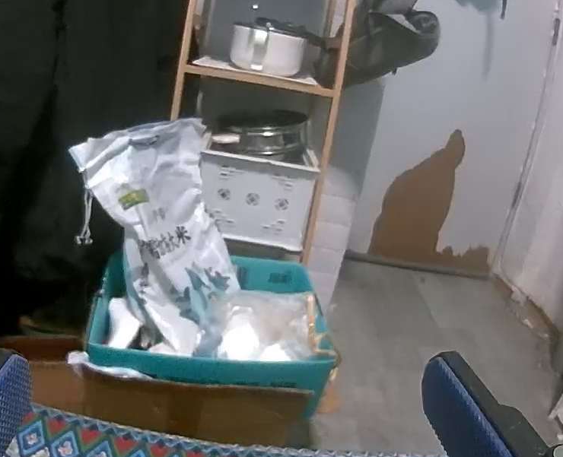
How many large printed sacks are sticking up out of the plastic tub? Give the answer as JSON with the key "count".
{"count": 1}
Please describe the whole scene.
An indoor corner holds a plastic tub with a white printed sack and some clear plastic bags in it, with cardboard in front. Behind it is a narrow wooden-framed shelf with cookware and a white container, next to a pale door whose surface has peeled near the bottom. Dark fabric hangs on the left, and a patterned cloth is at the bottom of the view.
So how far away from us is point <15, 62> in this picture in inches? Roughly is fine. Tell me briefly.
Close to 22 inches.
Is point <441, 150> further away from the camera than the teal bin at <211, 341>? (yes/no)
yes
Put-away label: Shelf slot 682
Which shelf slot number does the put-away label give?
The label gives shelf slot 682.
What is the Euclidean distance between point <15, 62> and point <181, 306> in inches? Roughly is fine. Tell me briefly.
17 inches or so.
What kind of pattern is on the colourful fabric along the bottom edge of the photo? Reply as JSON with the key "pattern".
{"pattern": "diamonds"}
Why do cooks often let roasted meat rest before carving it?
Resting helps the meat hold on to more of its juices when it is cut.
What's the as-the-crow-flies distance from point <526, 34> to the teal bin at <211, 341> in inches? Roughly is fine. Tell me briefly.
Roughly 64 inches.
